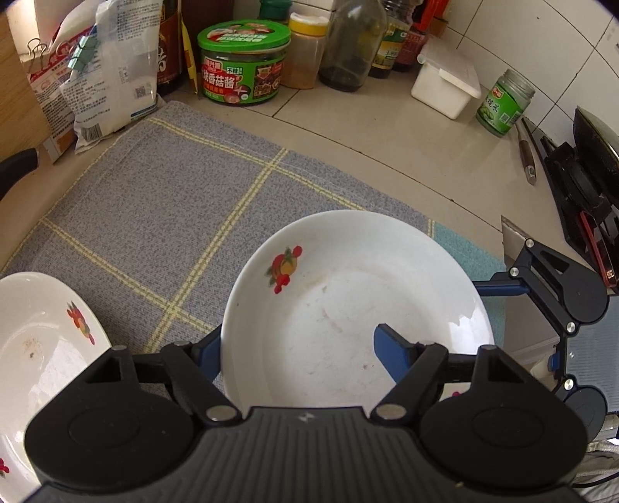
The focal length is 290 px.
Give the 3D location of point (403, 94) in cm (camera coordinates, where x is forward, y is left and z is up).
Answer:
(38.7, -15.4, 26.6)

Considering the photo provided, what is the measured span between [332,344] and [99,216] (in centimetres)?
20.5

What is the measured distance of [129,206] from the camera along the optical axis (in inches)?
7.89

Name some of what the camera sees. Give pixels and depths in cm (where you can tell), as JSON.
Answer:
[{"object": "woven grey checked cloth", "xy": [155, 212], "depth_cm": 20.3}, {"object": "white glazed plate", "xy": [348, 290], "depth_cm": 17.8}, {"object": "green-lidded jar", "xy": [243, 65], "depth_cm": 23.6}, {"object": "stove", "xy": [579, 185]}]

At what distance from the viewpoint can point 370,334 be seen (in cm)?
17.0

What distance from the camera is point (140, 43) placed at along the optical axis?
181 mm

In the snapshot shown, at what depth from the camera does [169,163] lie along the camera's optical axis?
0.744 feet

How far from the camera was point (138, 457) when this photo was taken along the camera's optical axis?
1.59 inches

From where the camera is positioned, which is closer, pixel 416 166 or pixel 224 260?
pixel 224 260

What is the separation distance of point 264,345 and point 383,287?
0.086 meters

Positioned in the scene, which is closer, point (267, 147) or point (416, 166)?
point (267, 147)

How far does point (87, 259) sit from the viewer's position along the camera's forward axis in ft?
0.568

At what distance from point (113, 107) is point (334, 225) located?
0.246 meters

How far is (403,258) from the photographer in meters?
0.186

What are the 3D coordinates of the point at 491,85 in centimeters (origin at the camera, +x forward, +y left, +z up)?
(56.1, -50.5, 48.1)

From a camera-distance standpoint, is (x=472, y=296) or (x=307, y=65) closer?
(x=472, y=296)

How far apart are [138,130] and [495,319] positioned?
39.3 centimetres

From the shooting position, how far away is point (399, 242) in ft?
0.599
